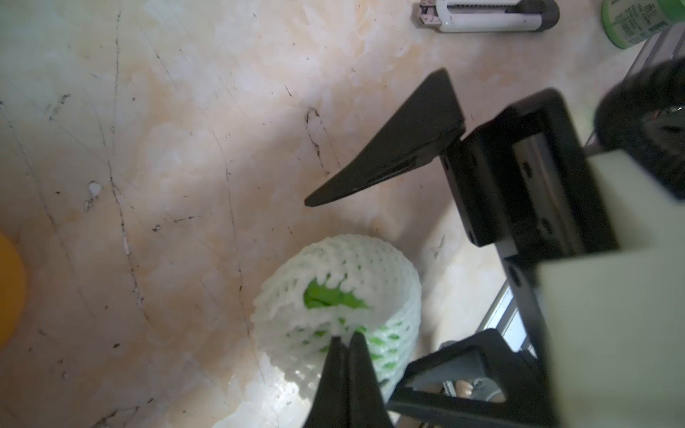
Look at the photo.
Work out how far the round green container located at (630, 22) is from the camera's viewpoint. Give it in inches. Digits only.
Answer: 10.2
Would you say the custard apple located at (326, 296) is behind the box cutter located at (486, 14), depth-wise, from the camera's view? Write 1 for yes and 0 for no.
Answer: 0
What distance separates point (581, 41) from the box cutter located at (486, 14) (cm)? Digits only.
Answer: 14.8
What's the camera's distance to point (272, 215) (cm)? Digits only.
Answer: 15.4
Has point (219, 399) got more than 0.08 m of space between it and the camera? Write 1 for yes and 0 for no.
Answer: 1
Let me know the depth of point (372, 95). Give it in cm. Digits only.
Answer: 18.3
